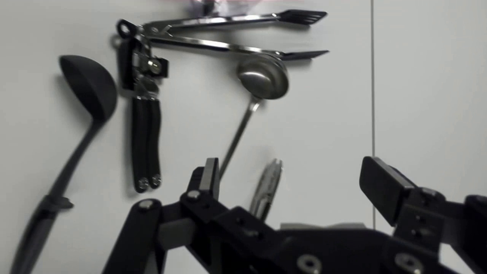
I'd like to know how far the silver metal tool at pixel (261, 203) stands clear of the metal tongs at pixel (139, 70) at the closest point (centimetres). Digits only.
17

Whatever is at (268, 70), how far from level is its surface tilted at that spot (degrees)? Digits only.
63

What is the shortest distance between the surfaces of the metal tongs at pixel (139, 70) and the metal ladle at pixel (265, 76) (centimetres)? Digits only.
10

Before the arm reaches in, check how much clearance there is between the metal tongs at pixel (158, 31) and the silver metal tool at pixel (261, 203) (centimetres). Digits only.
18

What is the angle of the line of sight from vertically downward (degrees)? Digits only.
24

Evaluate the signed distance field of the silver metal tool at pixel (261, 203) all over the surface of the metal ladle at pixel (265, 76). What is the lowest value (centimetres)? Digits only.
6

